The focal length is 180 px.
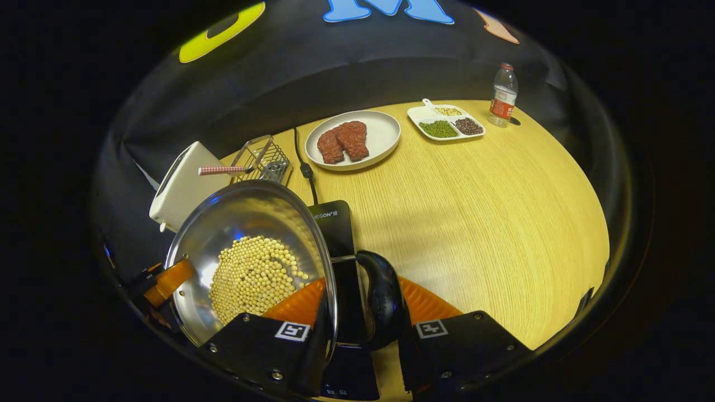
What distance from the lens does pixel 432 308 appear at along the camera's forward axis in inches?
3.22

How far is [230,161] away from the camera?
0.46 meters

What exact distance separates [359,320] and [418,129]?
40.8 centimetres

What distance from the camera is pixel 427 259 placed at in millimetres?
210

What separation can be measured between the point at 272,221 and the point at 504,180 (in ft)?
1.23

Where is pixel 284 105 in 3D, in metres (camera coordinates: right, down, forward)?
(-0.201, -0.308, 0.383)

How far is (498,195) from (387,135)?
255mm

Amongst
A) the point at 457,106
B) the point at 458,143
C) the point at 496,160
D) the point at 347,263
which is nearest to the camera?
the point at 347,263

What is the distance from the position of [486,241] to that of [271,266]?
28.3cm

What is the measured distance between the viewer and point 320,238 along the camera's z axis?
12.0 centimetres

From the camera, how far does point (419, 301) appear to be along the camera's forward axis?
0.09m

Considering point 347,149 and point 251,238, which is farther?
point 347,149

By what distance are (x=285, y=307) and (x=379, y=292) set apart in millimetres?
61

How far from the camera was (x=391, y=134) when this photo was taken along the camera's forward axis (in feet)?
1.13

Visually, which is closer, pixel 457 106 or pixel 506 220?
pixel 506 220

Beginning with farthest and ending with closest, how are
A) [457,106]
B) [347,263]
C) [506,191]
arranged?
[457,106] → [506,191] → [347,263]

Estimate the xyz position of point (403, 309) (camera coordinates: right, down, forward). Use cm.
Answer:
(2.7, 7.2, 9.0)

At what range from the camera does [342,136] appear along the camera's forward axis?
33.6 cm

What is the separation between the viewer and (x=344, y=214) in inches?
8.36

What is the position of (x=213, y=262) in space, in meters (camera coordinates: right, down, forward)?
(-0.217, 0.097, 0.188)

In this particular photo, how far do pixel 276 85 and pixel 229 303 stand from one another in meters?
0.52

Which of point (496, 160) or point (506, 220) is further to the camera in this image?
point (496, 160)

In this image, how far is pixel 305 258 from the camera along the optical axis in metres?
0.17
